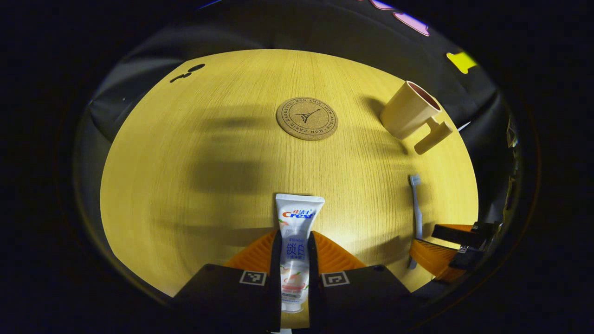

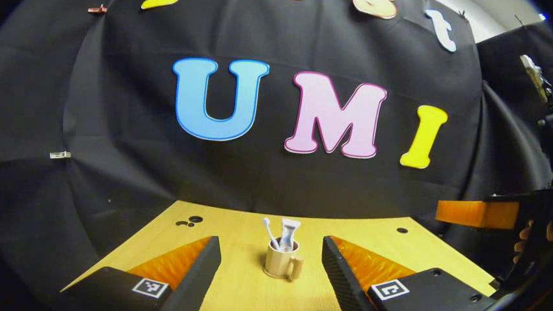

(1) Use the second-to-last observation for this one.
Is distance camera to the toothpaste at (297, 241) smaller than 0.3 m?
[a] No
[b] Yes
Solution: b
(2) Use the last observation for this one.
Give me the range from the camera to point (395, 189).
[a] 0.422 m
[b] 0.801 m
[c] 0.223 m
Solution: b
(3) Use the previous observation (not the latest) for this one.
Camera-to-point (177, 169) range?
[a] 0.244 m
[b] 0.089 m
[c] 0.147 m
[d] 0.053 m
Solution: c
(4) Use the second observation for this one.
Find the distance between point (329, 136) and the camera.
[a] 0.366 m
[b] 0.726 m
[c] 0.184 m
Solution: b
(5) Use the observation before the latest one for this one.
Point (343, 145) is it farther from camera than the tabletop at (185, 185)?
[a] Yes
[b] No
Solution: a
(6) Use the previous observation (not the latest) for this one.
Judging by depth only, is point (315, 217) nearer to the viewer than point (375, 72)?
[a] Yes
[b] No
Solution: a
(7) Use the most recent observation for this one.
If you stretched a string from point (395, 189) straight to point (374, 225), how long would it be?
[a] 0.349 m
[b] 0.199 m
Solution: b
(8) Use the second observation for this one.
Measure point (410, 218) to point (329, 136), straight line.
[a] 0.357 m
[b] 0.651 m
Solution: b
